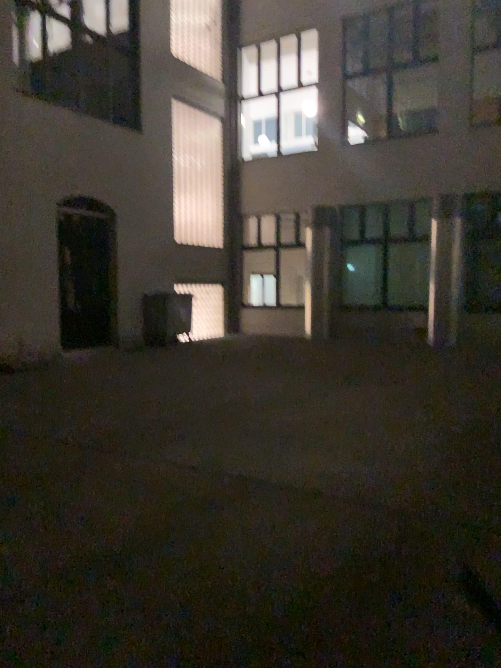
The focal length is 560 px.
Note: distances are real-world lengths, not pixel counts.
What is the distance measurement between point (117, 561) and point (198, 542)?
1.40ft

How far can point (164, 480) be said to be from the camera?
382 centimetres

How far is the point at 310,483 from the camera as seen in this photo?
3705 millimetres

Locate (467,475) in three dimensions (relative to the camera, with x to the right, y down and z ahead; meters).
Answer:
(1.47, 1.00, 3.76)

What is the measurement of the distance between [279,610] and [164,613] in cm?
50

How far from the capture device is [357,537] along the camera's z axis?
3.03 metres

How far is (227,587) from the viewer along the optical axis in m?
2.57

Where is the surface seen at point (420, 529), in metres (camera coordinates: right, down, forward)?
(0.95, 1.12, 3.08)

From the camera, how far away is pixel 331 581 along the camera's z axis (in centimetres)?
262

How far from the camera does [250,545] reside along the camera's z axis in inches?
117

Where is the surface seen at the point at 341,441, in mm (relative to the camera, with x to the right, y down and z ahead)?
(711, 880, 4277)

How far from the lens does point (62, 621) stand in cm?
235

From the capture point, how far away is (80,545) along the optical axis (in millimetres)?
2982

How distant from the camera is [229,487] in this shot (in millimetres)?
3686
